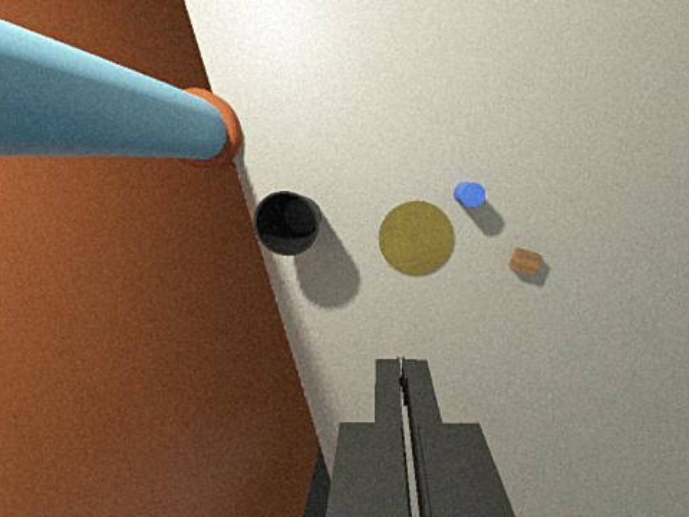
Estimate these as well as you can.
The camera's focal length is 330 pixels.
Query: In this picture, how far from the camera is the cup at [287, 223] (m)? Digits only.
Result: 0.444
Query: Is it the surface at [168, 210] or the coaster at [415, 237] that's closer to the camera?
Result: coaster at [415, 237]
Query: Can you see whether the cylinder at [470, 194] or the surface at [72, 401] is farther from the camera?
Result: surface at [72, 401]
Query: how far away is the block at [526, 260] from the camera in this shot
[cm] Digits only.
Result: 40.2
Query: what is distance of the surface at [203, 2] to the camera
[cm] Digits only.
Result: 39.6
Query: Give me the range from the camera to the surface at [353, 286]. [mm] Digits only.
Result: 459
